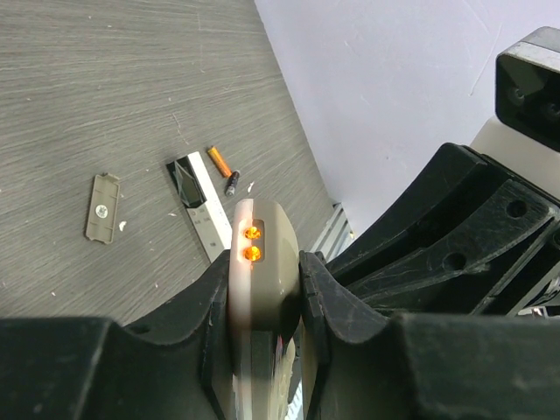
Find out if the spot at <80, 299> is farther than 400mm from the camera
no
Pick the farther one: the spot at <37, 53> or the spot at <387, 28>.
spot at <387, 28>
Do you think the spot at <123, 106> or the spot at <539, 249> is closer to the camera?
spot at <539, 249>
